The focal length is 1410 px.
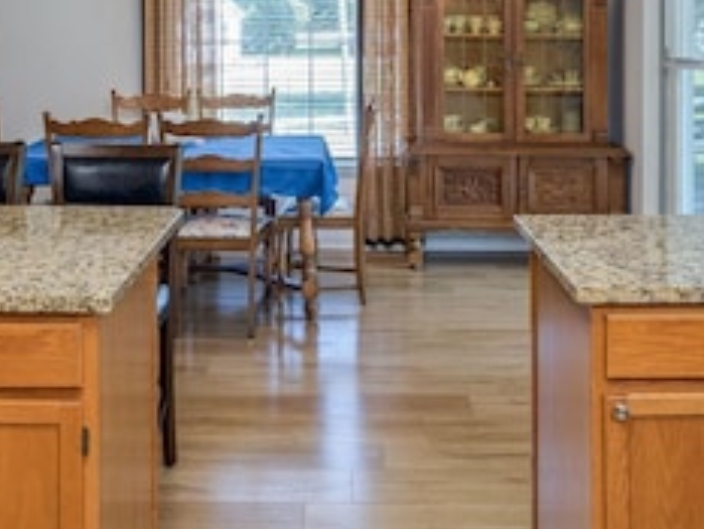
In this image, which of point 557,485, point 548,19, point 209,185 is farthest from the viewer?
point 548,19

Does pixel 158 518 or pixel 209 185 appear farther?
pixel 209 185

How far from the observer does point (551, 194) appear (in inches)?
310

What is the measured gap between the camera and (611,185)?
25.9 feet

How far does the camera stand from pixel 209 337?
615cm

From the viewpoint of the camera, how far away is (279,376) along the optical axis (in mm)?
5415

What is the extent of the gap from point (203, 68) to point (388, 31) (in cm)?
108

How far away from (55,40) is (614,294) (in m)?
6.03

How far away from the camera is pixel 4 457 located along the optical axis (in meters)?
2.50

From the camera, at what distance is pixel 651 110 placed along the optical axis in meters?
7.49

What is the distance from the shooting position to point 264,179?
21.2 feet

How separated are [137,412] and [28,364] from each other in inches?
25.5

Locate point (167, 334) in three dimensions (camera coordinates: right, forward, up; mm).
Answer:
(-533, 4036, -201)

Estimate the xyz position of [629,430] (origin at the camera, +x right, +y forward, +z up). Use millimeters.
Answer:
(504, 2639, -303)

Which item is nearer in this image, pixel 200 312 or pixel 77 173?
pixel 77 173

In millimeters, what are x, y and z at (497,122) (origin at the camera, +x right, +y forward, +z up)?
(805, 7993, 798)

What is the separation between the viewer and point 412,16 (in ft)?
26.2

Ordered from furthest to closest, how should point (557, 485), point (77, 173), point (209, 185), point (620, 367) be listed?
point (209, 185)
point (77, 173)
point (557, 485)
point (620, 367)

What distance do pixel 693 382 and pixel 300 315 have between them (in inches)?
160

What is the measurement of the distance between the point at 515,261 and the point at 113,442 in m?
5.67

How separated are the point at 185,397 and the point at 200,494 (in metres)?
1.11

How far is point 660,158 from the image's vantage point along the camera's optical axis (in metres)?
7.32

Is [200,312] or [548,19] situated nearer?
[200,312]
